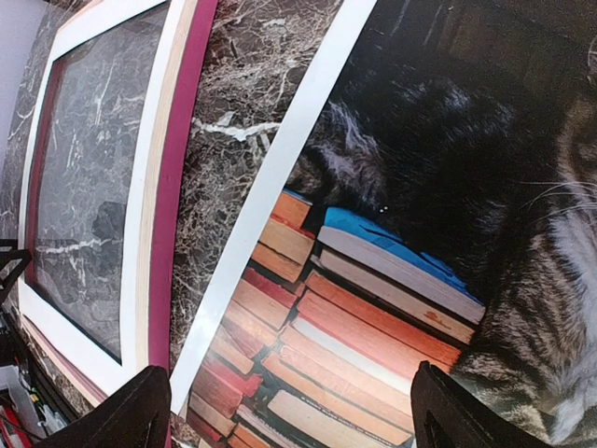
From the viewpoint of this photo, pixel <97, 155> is 253 millimeters away.
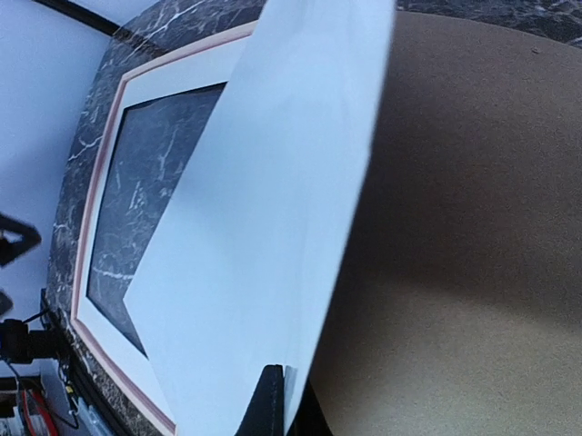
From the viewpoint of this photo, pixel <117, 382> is 315 millimeters away.
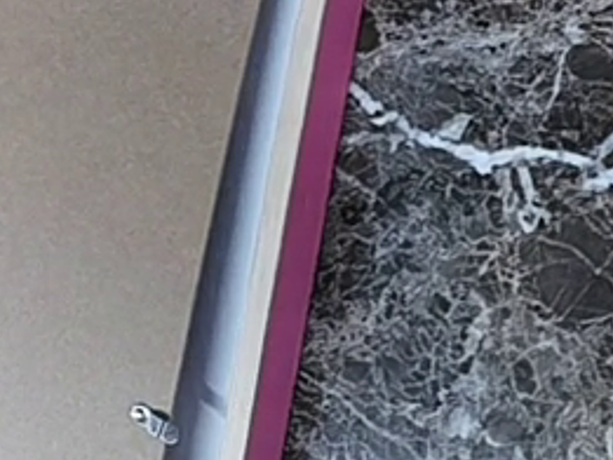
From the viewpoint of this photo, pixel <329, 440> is 289 millimeters away.
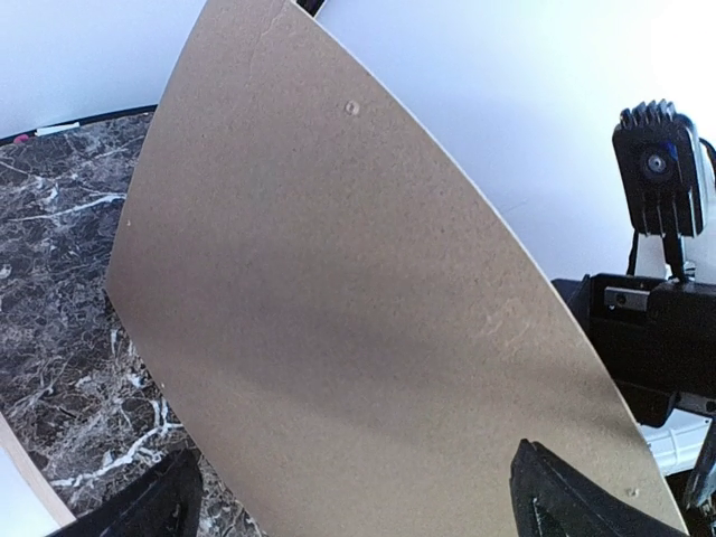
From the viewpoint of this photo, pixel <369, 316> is 157 millimeters away.
